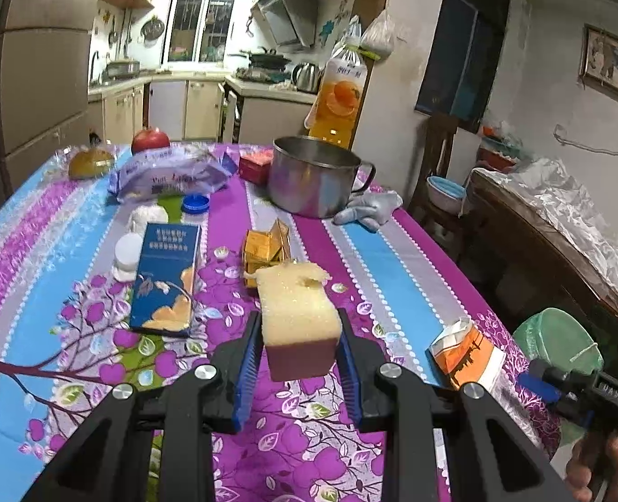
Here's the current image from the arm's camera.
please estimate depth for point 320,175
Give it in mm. 375mm
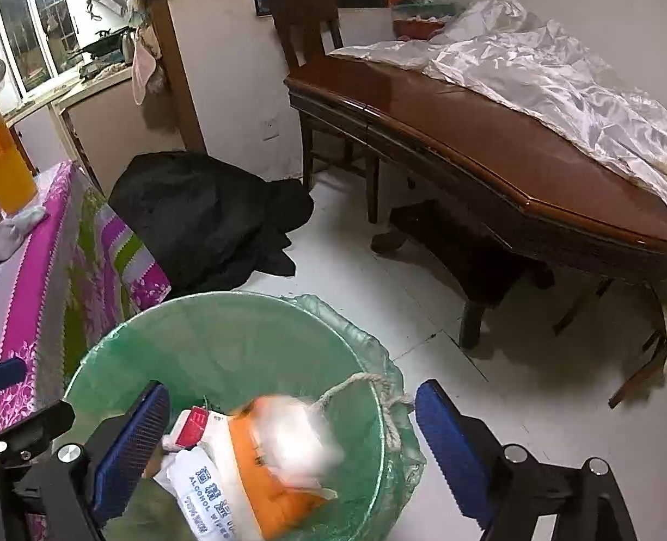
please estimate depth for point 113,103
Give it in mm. 1192mm
